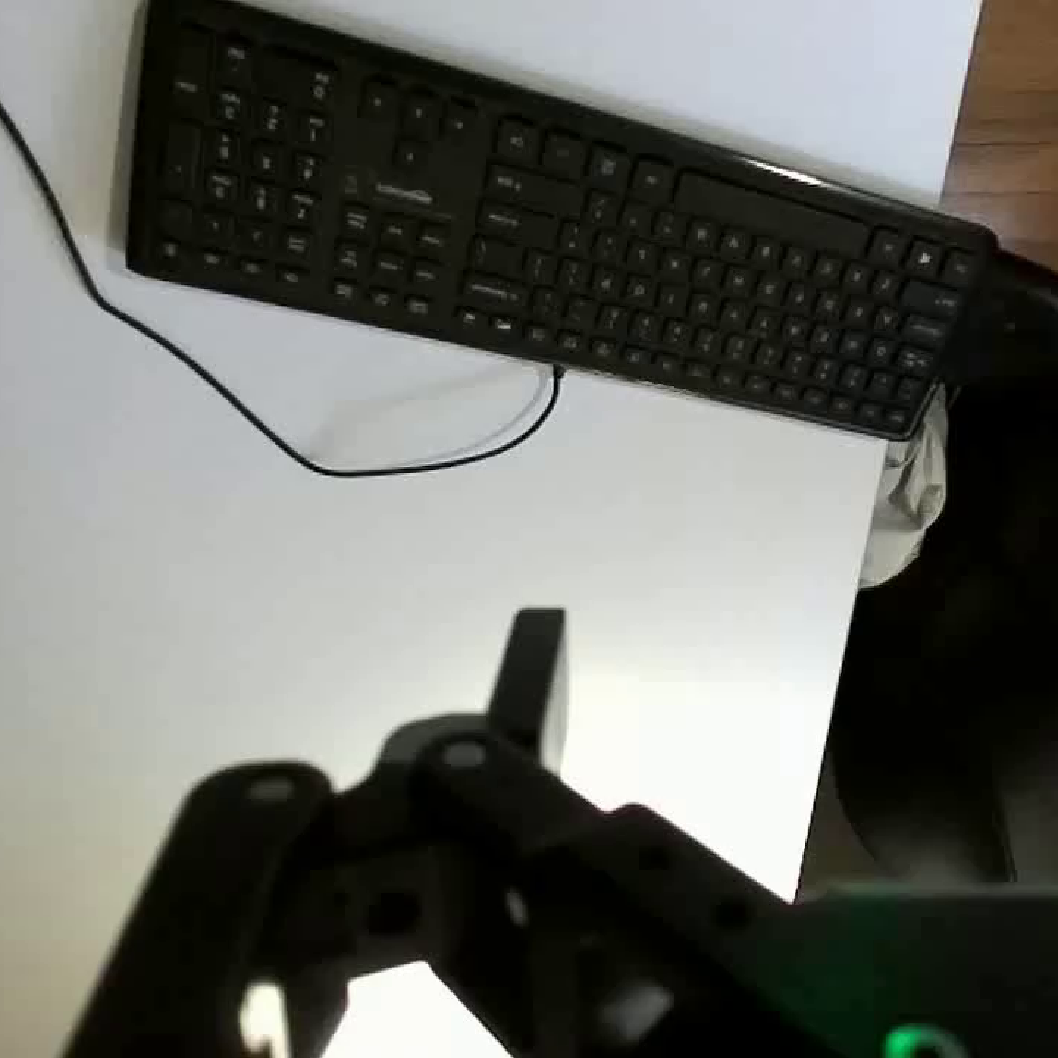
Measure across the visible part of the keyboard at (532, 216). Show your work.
Actual span ~ 44.0 cm
Edges: (136, 127), (960, 312)
Apparent span = sqrt((960 - 136)**2 + (312 - 127)**2) = 845 px
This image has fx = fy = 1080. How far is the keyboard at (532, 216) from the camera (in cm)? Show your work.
Depth = focal length * actual span / apparent span = 1080 * 44.0 / 845 = 56.2 cm
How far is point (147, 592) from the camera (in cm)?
66.2
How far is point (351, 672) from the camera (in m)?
0.724
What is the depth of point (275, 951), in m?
0.089
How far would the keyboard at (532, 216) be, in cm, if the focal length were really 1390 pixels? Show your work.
Depth = focal length * actual span / apparent span = 1390 * 44.0 / 845 = 72.4 cm
